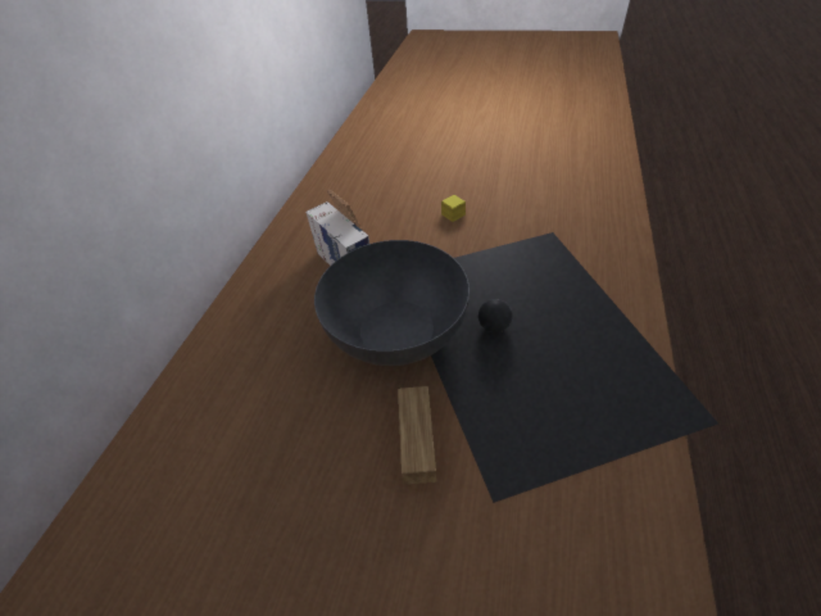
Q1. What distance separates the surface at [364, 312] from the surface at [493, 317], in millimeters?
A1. 159 mm.

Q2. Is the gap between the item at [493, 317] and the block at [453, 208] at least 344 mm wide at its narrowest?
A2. Nope.

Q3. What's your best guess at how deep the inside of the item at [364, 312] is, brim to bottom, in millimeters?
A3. 67 mm.

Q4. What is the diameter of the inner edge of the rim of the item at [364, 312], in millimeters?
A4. 168 mm.

